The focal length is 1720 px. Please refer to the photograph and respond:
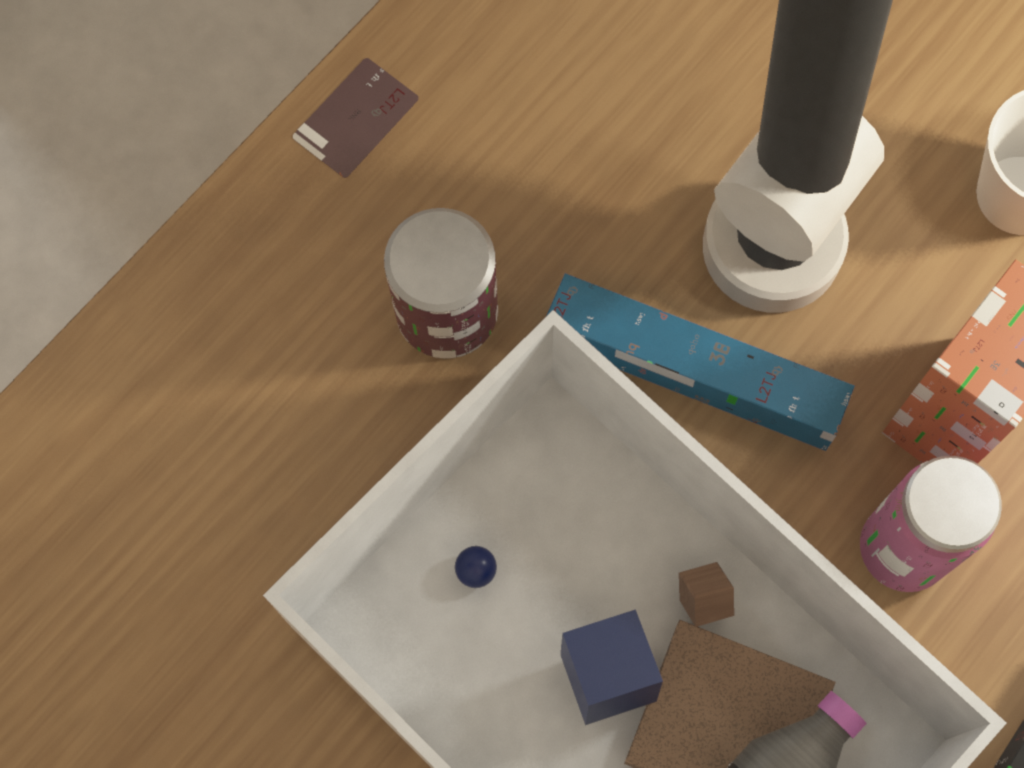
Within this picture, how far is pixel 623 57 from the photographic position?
4.269 ft

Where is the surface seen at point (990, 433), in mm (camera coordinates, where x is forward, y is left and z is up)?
(1084, -302, -31)

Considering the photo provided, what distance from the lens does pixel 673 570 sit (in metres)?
1.186

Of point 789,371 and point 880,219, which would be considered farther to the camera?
point 880,219

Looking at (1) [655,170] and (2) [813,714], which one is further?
(1) [655,170]

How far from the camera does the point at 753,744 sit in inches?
42.79

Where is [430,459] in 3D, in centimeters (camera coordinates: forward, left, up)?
(111.9, 5.3, -4.9)

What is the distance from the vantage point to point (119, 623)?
1.182m

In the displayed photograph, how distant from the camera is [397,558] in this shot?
1.190m

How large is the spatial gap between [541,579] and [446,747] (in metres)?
0.131

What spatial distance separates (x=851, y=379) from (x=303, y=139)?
0.441 m

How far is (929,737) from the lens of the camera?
3.778ft

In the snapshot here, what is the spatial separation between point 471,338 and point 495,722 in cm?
26.5

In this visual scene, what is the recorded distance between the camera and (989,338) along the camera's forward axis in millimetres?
1066

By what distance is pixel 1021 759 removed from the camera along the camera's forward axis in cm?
110.7

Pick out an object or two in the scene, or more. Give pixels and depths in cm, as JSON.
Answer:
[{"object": "ball", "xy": [475, 567], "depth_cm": 115.9}]

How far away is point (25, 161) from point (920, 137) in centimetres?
115.2

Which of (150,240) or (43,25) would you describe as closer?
(150,240)
